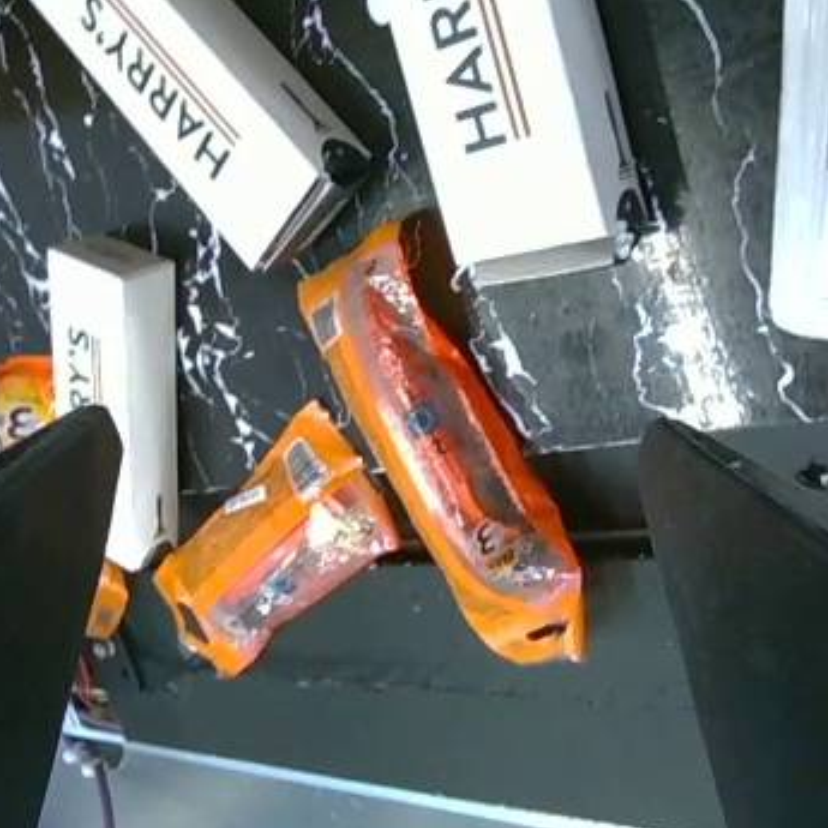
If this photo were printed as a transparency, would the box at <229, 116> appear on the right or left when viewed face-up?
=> left
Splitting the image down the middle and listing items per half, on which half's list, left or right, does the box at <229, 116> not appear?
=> right
